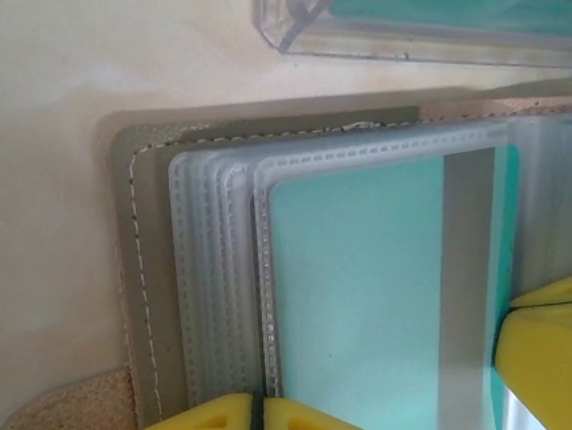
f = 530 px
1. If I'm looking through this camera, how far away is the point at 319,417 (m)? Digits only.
0.081
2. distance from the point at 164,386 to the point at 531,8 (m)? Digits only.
0.101
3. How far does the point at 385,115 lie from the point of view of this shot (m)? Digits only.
0.103
